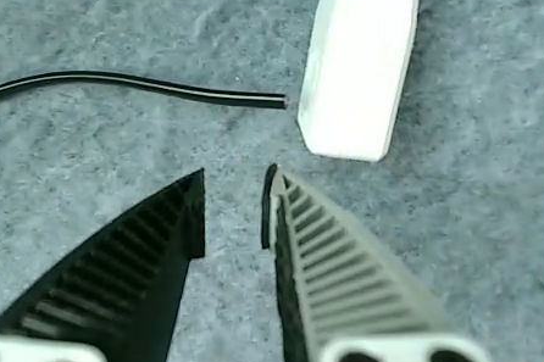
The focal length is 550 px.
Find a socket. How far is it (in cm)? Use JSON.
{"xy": [357, 63], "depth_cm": 13.4}
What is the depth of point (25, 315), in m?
0.09
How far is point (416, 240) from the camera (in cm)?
17.9
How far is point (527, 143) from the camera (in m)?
0.16
